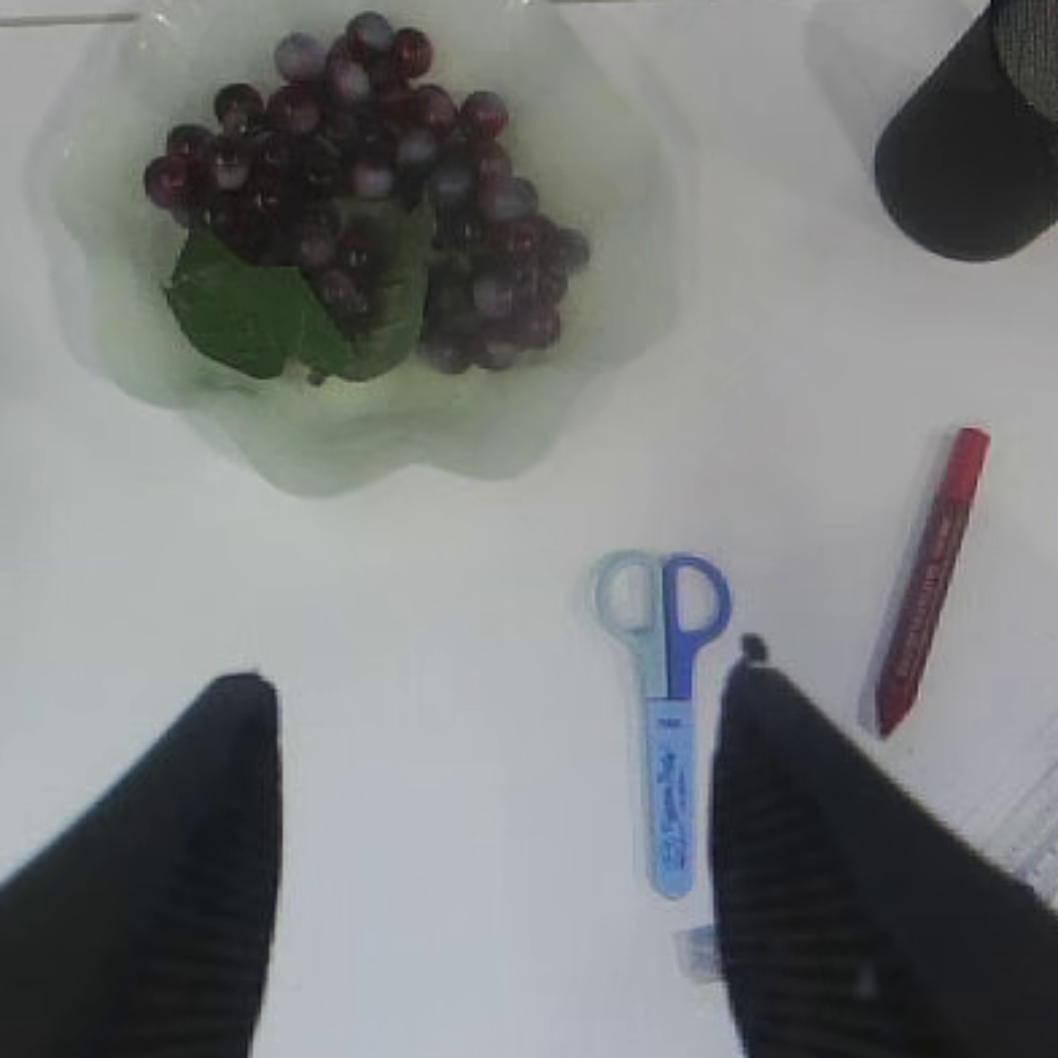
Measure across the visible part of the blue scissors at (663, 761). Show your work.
Physical size ≈ 12.2 cm
Endpoints: (663, 555), (663, 895)
Apparent size = 895 − 555 = 340 px
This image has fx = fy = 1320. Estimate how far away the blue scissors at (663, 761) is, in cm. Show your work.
Distance = focal length × physical size / apparent size = 1320 × 12.2 / 340 = 47.4 cm
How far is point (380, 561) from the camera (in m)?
0.49
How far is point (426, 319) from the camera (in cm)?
49.8
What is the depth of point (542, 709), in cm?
48.7
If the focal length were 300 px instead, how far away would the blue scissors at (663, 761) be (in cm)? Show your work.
Distance = focal length × physical size / apparent size = 300 × 12.2 / 340 = 10.8 cm
